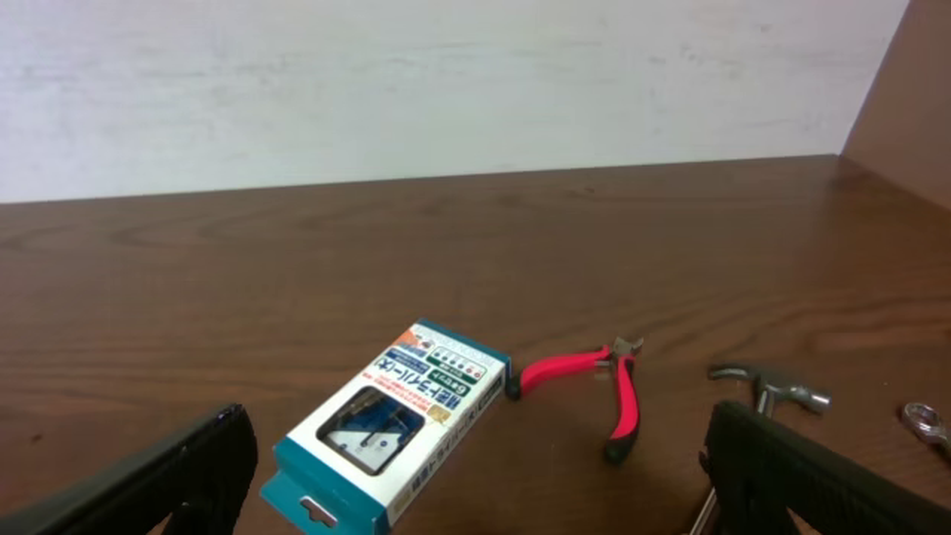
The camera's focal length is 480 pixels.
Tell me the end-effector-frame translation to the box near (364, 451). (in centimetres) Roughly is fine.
6 left, then 13 down, then 13 forward
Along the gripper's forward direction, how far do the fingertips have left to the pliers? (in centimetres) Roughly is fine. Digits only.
21
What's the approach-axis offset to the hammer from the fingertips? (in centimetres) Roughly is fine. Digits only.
17
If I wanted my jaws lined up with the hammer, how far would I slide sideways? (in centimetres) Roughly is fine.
19 right
